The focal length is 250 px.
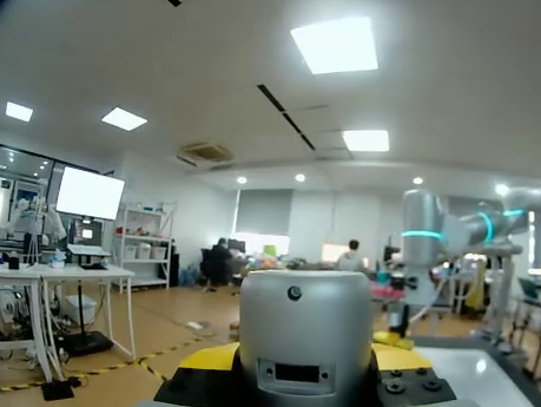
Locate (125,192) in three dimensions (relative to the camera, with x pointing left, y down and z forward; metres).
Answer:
(2.815, -0.294, 4.261)

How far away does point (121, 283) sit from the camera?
3.729 metres

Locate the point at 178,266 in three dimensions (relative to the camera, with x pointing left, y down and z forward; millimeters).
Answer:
(1989, 1255, 4959)

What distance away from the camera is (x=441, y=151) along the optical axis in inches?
118.21

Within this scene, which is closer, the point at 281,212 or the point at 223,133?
the point at 223,133

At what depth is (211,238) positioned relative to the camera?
18.667ft

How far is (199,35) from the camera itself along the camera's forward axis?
1737 millimetres

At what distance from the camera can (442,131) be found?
2.512 m

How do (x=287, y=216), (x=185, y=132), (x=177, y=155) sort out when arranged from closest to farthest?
(x=185, y=132), (x=177, y=155), (x=287, y=216)

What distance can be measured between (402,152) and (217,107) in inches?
106.59

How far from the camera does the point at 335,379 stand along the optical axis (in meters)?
0.063

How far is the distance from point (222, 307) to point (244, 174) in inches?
103.55

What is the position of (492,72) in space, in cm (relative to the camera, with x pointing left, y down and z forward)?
(-181.7, -127.4, 130.5)

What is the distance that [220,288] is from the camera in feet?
17.062

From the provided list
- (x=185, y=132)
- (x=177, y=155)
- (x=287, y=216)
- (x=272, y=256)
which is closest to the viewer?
(x=272, y=256)

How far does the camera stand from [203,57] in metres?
2.018

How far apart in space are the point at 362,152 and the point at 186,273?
4.223 meters

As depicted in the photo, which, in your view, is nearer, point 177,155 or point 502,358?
point 502,358

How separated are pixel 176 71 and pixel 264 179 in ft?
10.890

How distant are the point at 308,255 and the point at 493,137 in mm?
4026

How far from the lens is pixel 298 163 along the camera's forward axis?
4371 millimetres

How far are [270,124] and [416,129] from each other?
189.4cm
